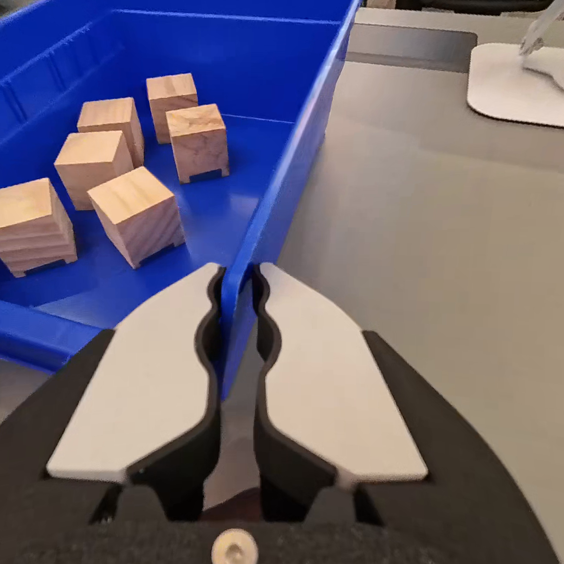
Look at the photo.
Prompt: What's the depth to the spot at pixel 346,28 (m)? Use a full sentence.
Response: The spot at pixel 346,28 has a depth from the camera of 0.225 m.

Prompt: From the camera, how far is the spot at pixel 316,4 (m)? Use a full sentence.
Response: In this image, the depth of the spot at pixel 316,4 is roughly 0.279 m.

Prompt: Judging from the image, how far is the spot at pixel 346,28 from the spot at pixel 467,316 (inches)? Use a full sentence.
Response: The spot at pixel 346,28 and the spot at pixel 467,316 sit about 6.9 in from each other.

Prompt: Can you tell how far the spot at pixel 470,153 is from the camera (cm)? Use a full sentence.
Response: The spot at pixel 470,153 is at a depth of 32.5 cm.

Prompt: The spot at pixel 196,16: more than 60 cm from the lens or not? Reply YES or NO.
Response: NO

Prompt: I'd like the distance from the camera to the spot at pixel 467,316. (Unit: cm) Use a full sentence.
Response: The distance between the lens and the spot at pixel 467,316 is 22.1 cm.

